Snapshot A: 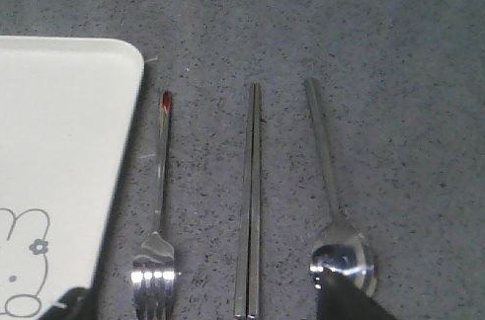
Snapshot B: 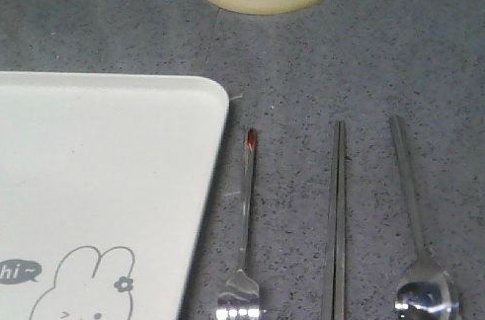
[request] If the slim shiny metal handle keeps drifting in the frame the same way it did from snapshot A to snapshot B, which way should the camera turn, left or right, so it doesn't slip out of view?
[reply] right
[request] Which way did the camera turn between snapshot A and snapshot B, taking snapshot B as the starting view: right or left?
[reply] right
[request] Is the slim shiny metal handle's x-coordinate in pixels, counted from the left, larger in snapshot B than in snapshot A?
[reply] yes
